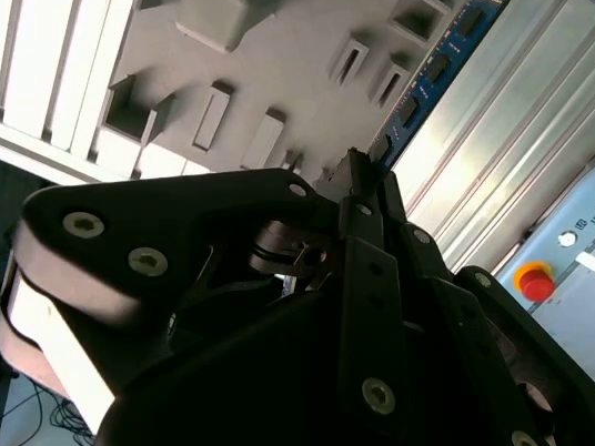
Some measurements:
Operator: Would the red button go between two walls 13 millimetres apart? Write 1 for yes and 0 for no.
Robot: 0
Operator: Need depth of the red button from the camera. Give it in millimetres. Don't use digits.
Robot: Three hundred ninety-six millimetres
